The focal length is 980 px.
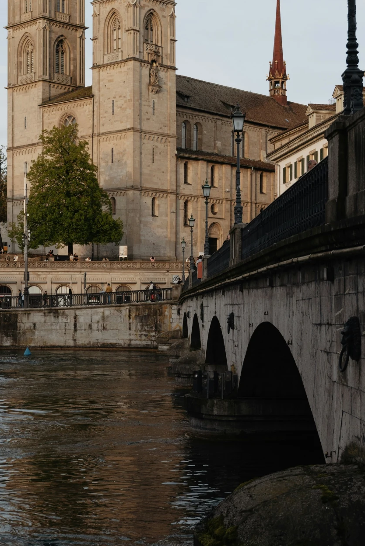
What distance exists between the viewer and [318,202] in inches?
435

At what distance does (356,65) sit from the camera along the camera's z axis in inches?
386

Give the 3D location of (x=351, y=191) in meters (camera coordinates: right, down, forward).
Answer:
(1.46, -0.71, 8.43)

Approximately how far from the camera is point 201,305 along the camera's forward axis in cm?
3175

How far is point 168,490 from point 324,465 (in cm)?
878

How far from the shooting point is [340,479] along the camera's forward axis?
7.75m

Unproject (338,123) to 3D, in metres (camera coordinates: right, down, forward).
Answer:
(1.43, -1.37, 8.93)

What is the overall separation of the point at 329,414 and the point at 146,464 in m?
10.4

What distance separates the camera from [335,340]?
9124 millimetres

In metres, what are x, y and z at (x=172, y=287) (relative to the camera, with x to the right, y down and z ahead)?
(-0.71, 1.04, 71.40)

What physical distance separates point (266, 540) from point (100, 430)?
17873 mm

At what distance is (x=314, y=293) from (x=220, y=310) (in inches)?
524

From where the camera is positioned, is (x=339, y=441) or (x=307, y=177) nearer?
(x=339, y=441)

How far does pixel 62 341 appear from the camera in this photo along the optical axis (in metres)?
67.2

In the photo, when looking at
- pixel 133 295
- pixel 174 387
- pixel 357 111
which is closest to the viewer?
pixel 357 111

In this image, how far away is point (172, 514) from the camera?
48.1 ft

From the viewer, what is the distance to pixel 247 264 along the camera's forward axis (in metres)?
15.6

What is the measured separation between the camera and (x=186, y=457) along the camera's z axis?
65.6 ft

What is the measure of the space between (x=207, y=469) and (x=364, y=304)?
1112 cm

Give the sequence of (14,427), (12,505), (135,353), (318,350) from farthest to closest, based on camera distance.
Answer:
(135,353), (14,427), (12,505), (318,350)

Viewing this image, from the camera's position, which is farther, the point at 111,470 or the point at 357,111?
the point at 111,470

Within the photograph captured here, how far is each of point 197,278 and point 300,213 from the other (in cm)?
4034

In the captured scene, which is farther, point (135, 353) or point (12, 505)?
point (135, 353)
